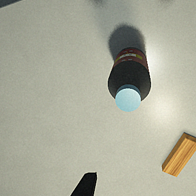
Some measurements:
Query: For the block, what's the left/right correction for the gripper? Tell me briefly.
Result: Taken left-right from the claw, the block is located 0.09 meters right.
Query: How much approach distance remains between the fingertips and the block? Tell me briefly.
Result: The approach-axis offset between the TCP and the block is 0.25 meters.
